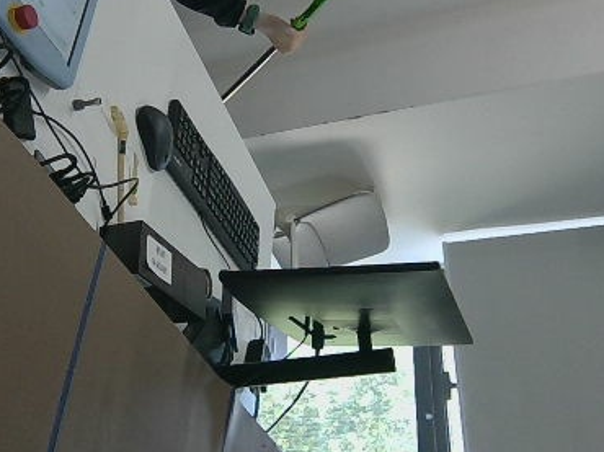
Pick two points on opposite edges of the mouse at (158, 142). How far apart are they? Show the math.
Actual size ~ 10.2 cm
Edges: (149, 107), (165, 167)
Apparent size = sqrt((165 - 149)**2 + (167 - 107)**2) = 62 px
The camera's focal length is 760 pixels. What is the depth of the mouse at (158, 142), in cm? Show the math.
Distance = focal length * actual size / apparent size = 760 * 10.2 / 62 = 125.0 cm
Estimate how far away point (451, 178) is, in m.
2.63
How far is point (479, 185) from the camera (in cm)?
264.0
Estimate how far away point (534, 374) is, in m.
2.53
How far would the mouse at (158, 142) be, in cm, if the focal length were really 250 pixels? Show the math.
Distance = focal length * actual size / apparent size = 250 * 10.2 / 62 = 41.1 cm
